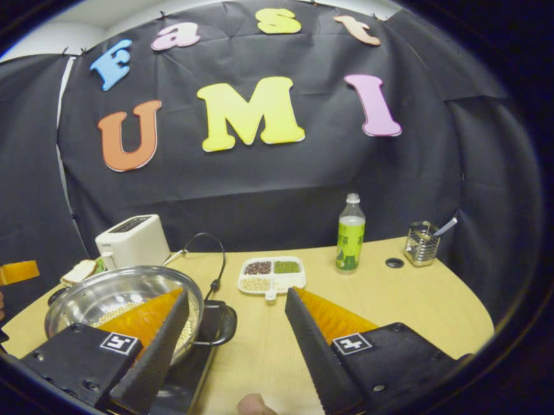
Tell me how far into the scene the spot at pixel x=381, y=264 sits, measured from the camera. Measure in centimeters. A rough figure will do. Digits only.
50

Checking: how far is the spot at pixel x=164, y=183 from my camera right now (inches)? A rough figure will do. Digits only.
27

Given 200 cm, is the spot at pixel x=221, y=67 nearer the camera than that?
yes

